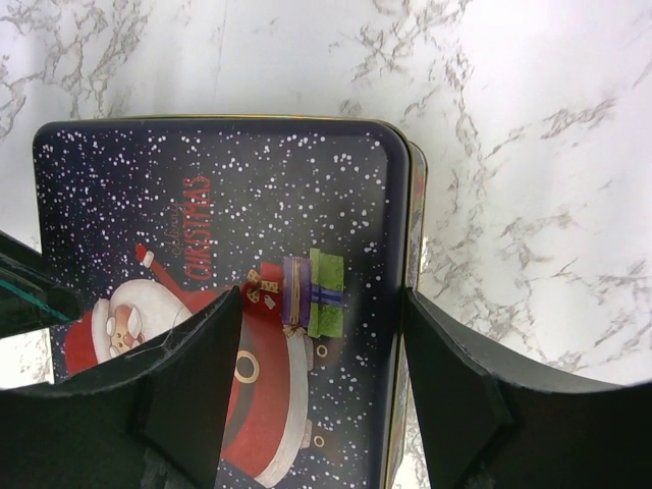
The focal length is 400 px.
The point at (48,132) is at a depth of 17.8 cm.
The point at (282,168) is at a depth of 14.2 cm.
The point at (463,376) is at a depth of 8.3 cm.
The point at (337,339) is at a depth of 13.9 cm.
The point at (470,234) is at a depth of 22.7 cm.
